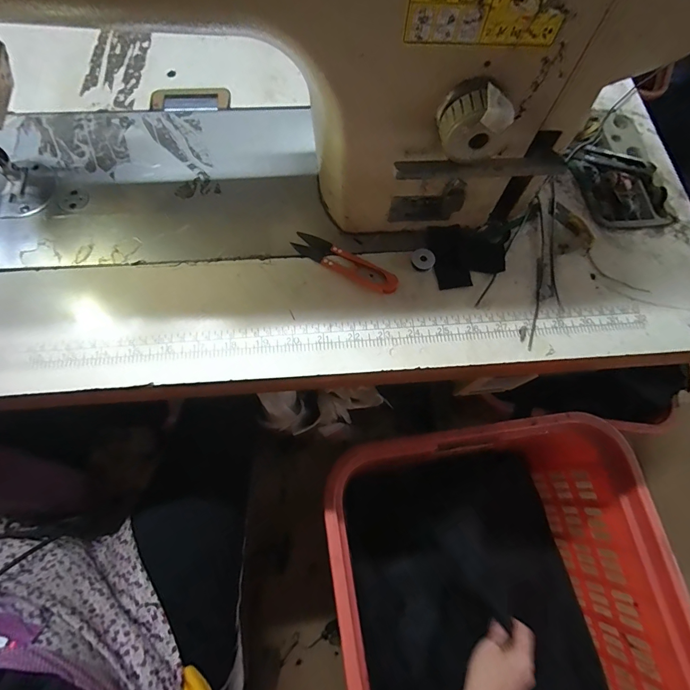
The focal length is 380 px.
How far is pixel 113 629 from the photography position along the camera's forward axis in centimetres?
34.9

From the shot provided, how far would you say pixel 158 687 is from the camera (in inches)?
13.31

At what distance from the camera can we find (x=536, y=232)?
0.35 m

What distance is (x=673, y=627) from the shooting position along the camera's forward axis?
470 mm

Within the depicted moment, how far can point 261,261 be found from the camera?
0.33 m

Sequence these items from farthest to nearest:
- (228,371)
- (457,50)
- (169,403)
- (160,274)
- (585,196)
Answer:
1. (169,403)
2. (585,196)
3. (160,274)
4. (228,371)
5. (457,50)

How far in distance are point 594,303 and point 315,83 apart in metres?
0.28

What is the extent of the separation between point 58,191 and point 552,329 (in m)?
0.46

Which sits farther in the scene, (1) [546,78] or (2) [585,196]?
(2) [585,196]

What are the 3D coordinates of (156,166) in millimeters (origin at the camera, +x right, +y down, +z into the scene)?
(-179, -170, 363)

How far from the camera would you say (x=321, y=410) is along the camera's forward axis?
496 mm

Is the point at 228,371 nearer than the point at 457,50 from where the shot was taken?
No

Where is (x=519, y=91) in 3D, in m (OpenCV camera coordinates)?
(0.106, -0.154, 0.231)

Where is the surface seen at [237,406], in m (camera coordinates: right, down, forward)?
(-0.145, 0.083, 0.517)

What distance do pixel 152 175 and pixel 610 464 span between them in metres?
0.67

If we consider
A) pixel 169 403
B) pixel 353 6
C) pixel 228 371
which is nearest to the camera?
pixel 353 6

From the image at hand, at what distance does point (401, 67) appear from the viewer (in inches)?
8.32

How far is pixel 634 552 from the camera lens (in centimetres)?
51.9

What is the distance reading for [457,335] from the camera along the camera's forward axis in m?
0.32

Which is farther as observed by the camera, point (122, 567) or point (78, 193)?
point (122, 567)

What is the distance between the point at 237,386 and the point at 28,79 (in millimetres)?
439

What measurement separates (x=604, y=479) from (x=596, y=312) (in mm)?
349

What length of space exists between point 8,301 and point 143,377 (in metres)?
0.14
